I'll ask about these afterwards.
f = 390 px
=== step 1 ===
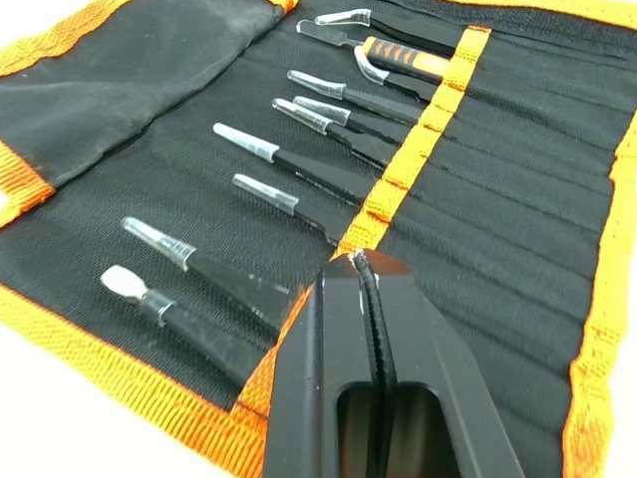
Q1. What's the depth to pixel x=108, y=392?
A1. 100 mm

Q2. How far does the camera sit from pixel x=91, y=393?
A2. 100 mm

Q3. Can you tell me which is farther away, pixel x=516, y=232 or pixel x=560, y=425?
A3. pixel x=516, y=232

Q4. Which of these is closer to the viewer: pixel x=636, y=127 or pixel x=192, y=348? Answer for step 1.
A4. pixel x=192, y=348

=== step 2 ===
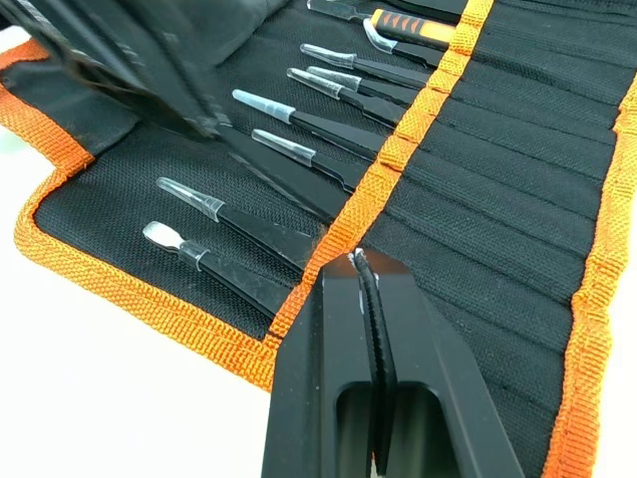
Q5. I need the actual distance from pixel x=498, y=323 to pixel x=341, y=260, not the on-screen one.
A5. 47 mm

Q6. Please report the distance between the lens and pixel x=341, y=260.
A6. 90 mm

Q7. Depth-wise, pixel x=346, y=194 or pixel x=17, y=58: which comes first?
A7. pixel x=346, y=194

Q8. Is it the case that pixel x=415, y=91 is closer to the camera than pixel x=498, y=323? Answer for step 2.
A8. no

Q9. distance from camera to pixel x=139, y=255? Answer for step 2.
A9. 120 mm

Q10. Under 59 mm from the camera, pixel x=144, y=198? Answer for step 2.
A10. no

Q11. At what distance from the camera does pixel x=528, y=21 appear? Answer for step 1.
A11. 184 mm

